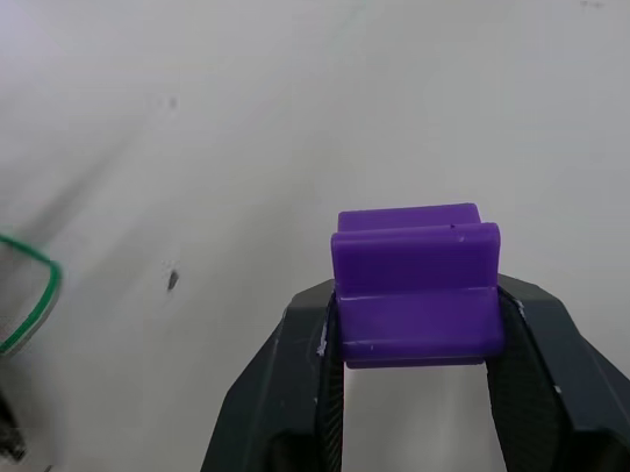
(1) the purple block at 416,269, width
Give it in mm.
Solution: 29 mm
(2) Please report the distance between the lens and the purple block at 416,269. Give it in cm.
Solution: 8.2 cm
